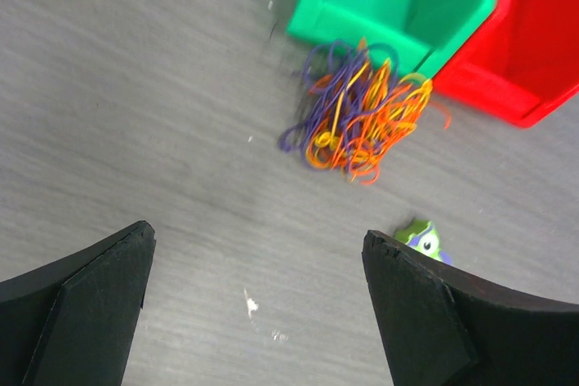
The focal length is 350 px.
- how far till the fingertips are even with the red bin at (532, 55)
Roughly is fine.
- 8 inches
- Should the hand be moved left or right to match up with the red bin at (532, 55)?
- right
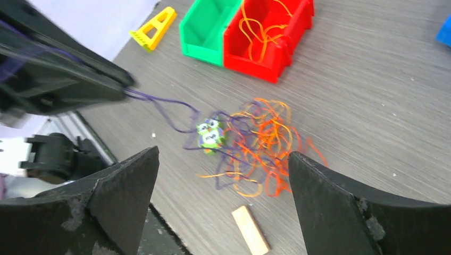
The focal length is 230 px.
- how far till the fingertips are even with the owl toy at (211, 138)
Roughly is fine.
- 7 inches
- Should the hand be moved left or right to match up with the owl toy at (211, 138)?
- left
